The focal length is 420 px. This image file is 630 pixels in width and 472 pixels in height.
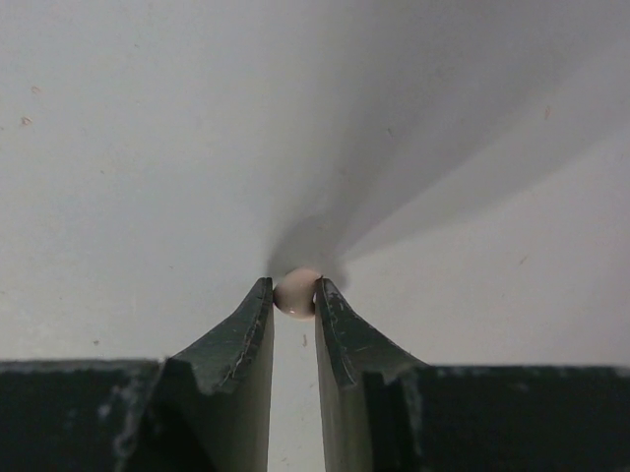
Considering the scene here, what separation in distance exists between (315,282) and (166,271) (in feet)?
0.163

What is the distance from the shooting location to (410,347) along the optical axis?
0.204 m

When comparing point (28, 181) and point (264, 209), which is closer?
point (28, 181)

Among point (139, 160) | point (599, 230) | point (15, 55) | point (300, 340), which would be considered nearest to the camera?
point (15, 55)

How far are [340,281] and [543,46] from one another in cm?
10.7

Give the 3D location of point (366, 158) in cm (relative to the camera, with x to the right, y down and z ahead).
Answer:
(1.7, -2.6, 14.1)

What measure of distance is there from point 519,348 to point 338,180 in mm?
167

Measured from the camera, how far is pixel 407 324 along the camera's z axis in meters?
0.194

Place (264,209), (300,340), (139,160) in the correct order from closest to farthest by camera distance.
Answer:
(139,160), (264,209), (300,340)

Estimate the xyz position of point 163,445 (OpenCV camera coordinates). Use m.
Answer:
(-0.012, 0.017, 0.033)

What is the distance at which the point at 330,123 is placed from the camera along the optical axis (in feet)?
0.427

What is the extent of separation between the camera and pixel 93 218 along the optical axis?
118 millimetres

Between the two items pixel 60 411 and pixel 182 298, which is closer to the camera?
pixel 60 411

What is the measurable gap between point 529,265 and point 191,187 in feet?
0.531

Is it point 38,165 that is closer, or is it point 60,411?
point 60,411

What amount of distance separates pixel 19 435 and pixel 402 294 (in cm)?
16.4

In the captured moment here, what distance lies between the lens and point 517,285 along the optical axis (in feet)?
0.685

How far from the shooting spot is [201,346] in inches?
3.37

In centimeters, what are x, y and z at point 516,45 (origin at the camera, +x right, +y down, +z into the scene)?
(6.5, -6.2, 13.9)

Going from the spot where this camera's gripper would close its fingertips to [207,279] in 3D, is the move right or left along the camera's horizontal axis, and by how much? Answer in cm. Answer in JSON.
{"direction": "left", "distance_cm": 3.0}

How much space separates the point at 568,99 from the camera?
15.9 cm

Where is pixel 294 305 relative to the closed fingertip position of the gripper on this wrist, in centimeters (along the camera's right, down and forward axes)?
(-0.1, 0.8, 0.8)

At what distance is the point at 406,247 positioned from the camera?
169 mm

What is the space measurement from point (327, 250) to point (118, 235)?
0.232ft

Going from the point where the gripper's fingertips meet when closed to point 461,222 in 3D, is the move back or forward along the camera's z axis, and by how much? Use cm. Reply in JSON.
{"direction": "forward", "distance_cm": 2.3}

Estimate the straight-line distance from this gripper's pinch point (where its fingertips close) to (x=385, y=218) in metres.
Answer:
0.041

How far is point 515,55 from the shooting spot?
0.463ft
